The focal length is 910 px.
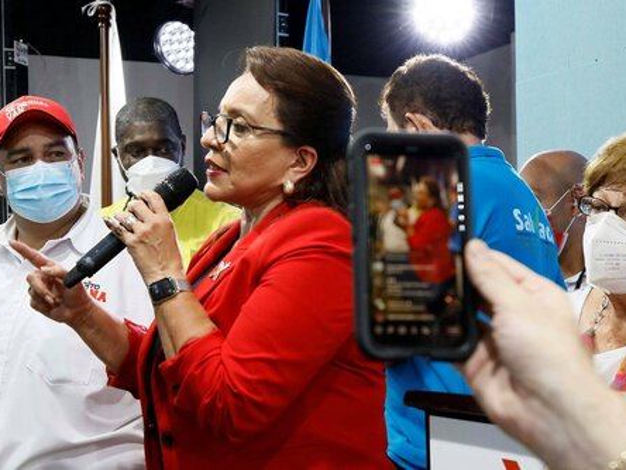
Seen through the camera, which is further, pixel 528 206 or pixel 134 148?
pixel 134 148

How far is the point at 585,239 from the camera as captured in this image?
220cm

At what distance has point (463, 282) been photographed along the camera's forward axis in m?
0.76

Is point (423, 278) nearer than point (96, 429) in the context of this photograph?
Yes

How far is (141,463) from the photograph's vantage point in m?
2.02

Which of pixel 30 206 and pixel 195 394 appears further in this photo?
pixel 30 206

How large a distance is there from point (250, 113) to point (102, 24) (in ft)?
13.3

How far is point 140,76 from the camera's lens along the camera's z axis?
7.71m

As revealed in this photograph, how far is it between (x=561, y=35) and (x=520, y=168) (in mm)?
489

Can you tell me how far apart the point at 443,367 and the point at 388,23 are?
5539 mm

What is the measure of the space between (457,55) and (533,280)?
24.2ft

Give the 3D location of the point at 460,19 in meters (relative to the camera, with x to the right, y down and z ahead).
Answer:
(1.08, -1.58, 6.79)

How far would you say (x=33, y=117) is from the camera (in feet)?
7.55

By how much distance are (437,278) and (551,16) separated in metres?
2.78

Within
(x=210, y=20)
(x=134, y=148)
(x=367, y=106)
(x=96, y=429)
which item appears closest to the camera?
(x=96, y=429)

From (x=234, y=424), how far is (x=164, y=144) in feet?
6.75

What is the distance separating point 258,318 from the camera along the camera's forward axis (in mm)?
1344

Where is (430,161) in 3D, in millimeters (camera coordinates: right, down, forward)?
(100, -63, 790)

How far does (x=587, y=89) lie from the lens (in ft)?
10.4

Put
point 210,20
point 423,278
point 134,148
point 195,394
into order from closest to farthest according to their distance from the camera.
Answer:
1. point 423,278
2. point 195,394
3. point 134,148
4. point 210,20

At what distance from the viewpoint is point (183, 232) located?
328cm

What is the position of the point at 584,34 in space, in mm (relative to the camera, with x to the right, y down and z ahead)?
(918, -679, 3165)

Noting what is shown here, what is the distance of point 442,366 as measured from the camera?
214 cm
